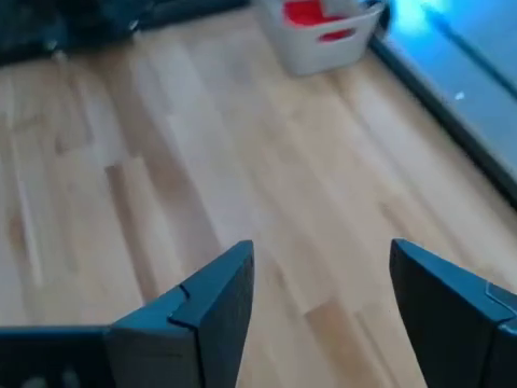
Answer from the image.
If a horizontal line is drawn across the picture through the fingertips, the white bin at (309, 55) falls above it.
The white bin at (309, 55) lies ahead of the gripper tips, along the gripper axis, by 399 mm.
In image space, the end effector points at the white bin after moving up.
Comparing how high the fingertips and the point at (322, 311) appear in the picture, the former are higher.
